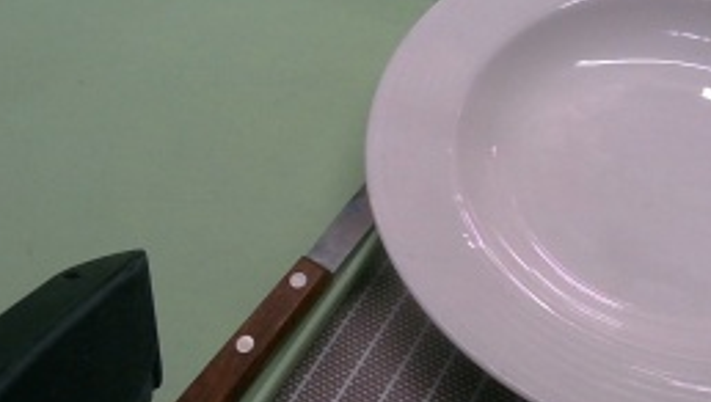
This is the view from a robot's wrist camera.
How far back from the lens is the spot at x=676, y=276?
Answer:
18.9 cm
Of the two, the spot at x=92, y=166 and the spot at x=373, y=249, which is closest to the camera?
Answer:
the spot at x=373, y=249
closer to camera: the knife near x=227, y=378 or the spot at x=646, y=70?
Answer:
the knife near x=227, y=378
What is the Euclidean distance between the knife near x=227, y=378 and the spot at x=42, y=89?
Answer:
19.3 cm
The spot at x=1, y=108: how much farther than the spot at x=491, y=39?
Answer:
6.7 cm
